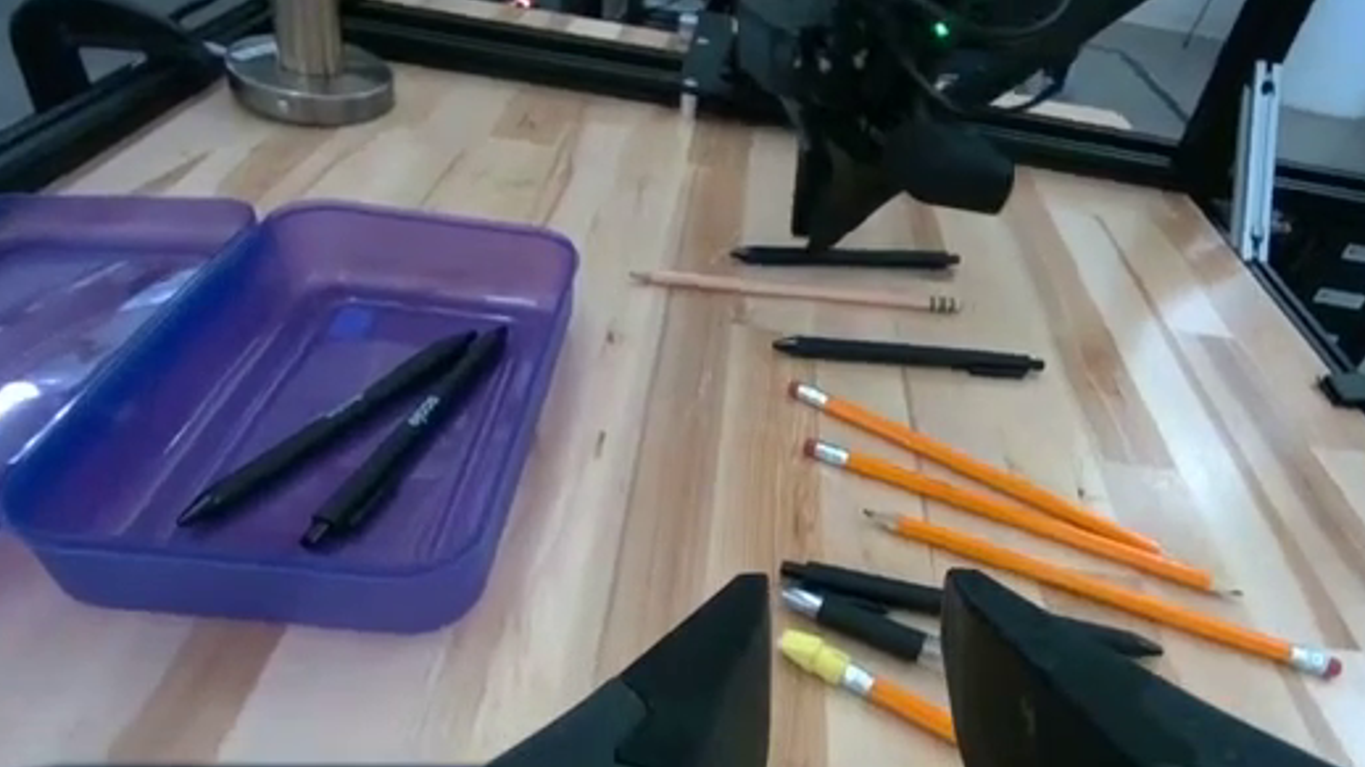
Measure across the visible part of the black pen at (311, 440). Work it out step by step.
True size ~ 13.8 cm
Endpoints: (179, 525), (476, 335)
Apparent size = sqrt((476 - 179)**2 + (525 - 335)**2) = 353 px
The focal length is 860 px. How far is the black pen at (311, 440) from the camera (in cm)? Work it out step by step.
Depth = focal length * true size / apparent size = 860 * 13.8 / 353 = 33.6 cm
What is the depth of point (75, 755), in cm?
22.5
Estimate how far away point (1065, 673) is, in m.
0.077
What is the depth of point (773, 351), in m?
0.426
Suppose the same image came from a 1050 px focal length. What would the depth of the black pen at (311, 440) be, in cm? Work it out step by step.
Depth = focal length * true size / apparent size = 1050 * 13.8 / 353 = 41.0 cm
